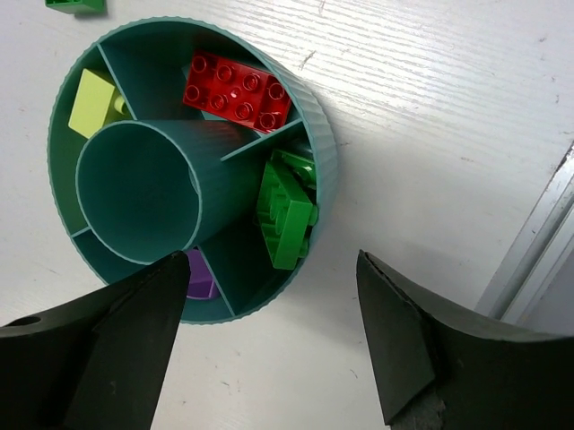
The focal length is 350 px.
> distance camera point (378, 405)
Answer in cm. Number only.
28
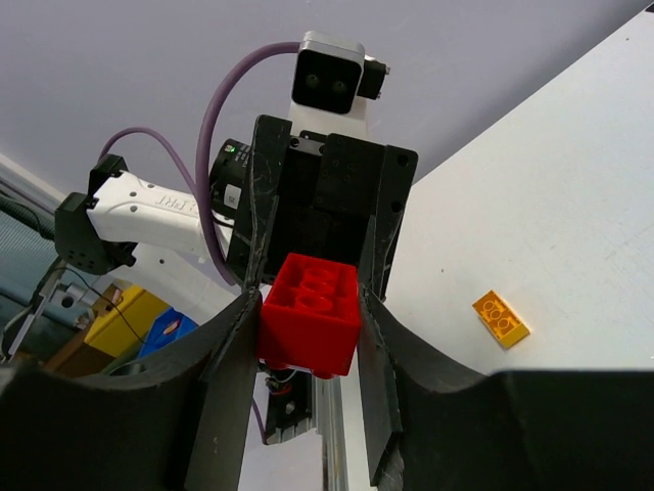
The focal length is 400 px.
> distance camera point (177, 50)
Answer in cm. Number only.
66
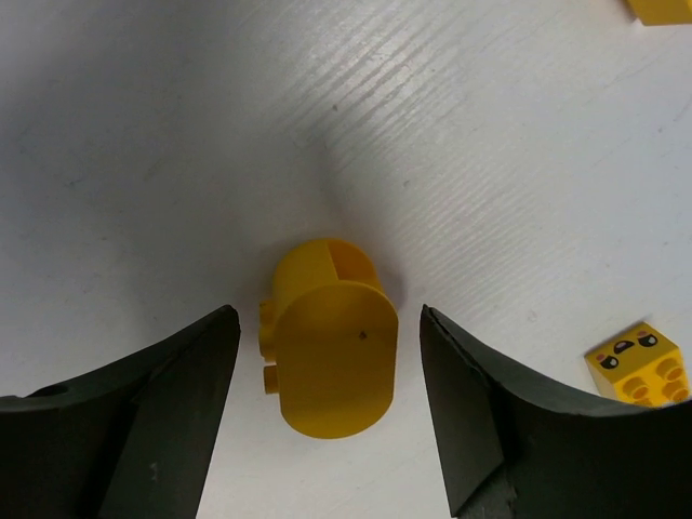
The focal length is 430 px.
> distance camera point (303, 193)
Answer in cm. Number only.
14
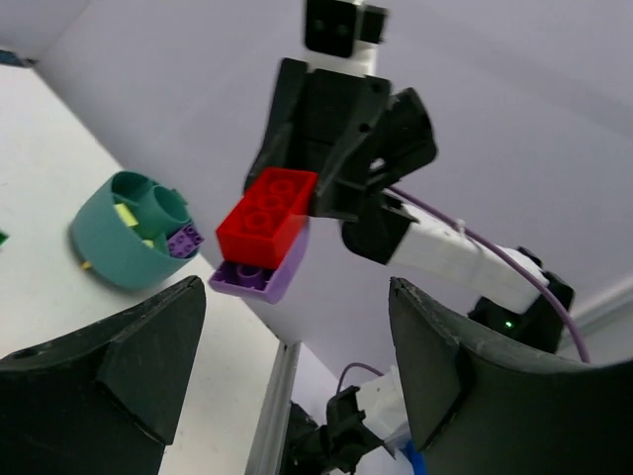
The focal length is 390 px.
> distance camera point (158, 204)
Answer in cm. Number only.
49
